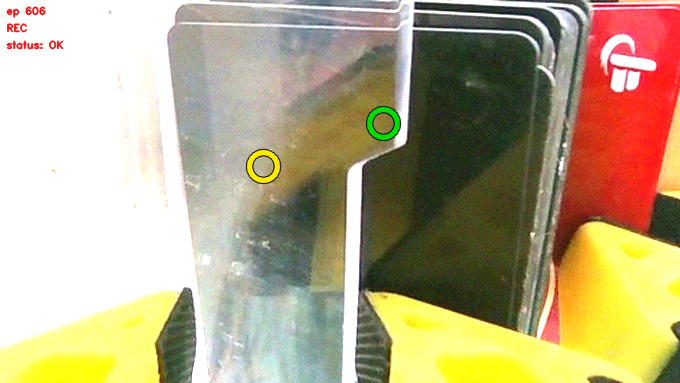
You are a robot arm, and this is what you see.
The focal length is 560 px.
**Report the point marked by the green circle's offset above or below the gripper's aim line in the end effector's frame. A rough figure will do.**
Up by 4 centimeters

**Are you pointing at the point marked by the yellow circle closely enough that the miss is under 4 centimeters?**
Yes

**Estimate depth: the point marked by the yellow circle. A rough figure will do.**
Around 9 centimeters

